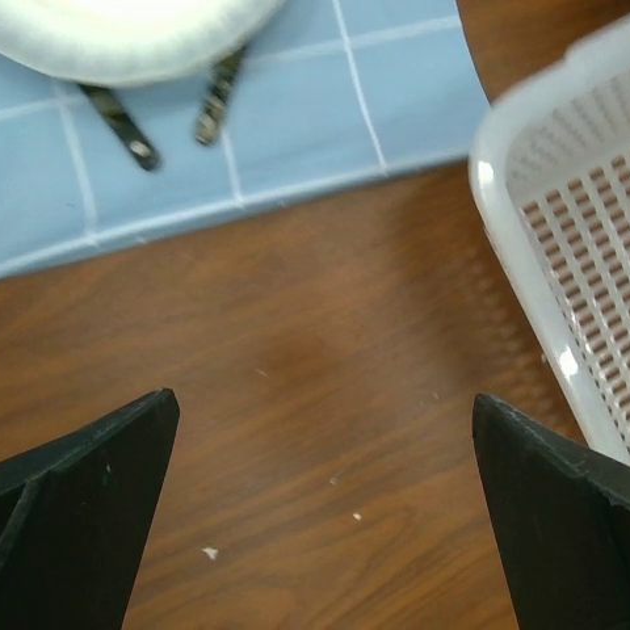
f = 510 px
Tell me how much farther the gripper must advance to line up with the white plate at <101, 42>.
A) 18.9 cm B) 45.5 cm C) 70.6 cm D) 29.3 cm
A

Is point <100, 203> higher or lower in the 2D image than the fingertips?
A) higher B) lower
A

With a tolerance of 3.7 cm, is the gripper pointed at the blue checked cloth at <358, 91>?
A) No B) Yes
B

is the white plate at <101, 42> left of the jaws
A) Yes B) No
A

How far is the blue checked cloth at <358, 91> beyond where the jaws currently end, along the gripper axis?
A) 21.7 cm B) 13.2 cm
A

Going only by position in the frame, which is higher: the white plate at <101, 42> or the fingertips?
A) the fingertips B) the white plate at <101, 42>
B

